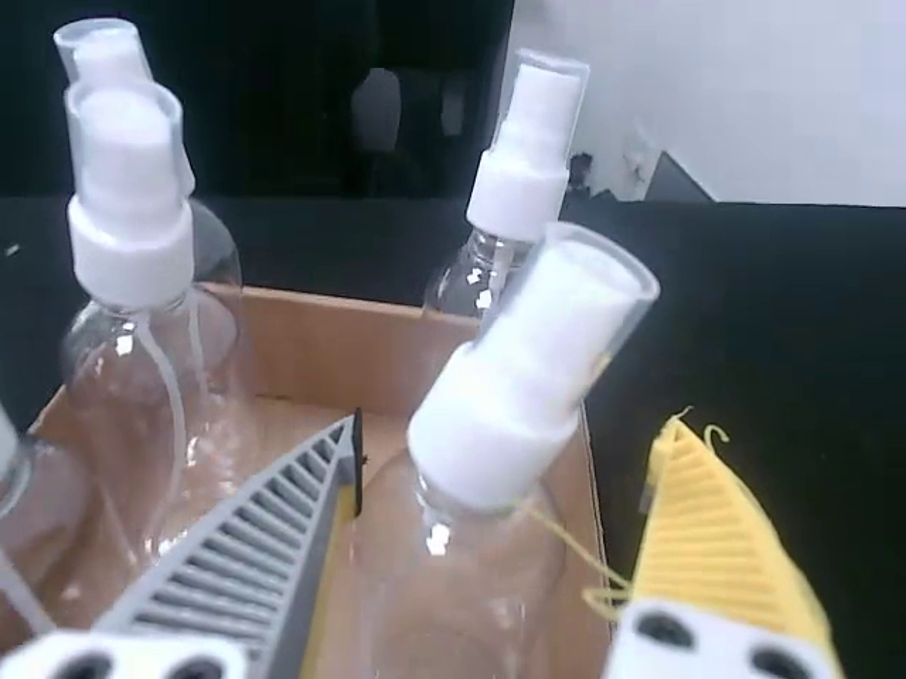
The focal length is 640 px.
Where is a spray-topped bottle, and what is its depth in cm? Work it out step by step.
Position in the image: (524, 170)
Opposite edges: (476, 176), (559, 208)
Apparent span = sqrt((559 - 476)^2 + (208 - 176)^2) = 89 px
Actual span: about 2.3 cm
Distance = focal length * actual span / apparent span = 640 * 2.3 / 89 = 16.5 cm
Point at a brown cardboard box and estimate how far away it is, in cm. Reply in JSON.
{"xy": [334, 357], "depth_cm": 24.0}
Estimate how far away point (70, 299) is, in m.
0.320
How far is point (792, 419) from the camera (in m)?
0.299
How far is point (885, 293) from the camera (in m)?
0.393
